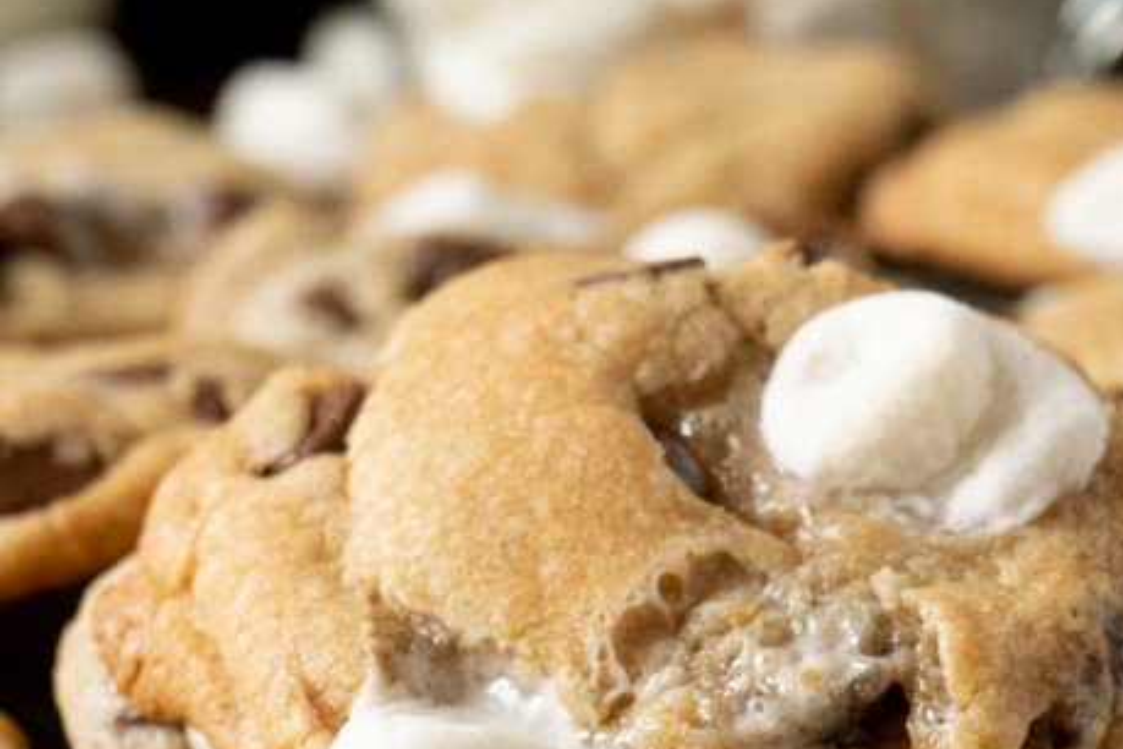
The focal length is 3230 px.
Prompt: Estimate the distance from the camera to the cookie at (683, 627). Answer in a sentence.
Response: The camera is 19.5 centimetres from the cookie at (683, 627).

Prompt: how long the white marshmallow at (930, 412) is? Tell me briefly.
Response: 2.1 centimetres, roughly.

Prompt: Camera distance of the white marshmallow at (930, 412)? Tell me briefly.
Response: 19.7 centimetres.

